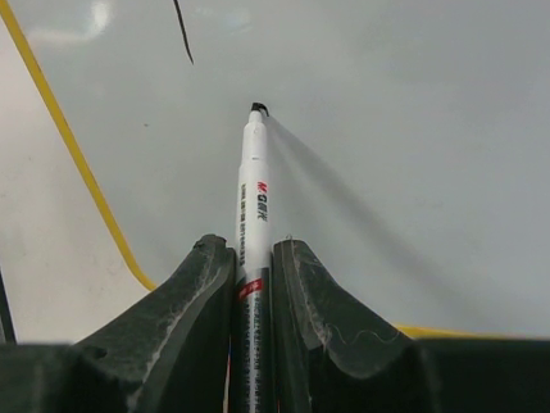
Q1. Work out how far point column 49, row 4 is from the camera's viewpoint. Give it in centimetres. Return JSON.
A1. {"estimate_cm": 20.6}

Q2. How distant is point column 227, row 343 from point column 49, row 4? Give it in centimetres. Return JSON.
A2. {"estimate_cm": 16.1}

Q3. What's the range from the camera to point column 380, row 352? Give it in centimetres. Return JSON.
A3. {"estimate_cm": 7.5}

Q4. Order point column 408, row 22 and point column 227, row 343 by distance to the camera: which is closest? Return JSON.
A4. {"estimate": "point column 227, row 343"}

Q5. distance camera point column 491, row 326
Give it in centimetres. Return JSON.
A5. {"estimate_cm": 21.7}

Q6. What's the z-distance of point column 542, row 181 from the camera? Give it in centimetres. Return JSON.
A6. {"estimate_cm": 17.2}

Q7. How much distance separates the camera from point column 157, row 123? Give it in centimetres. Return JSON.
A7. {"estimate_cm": 22.2}

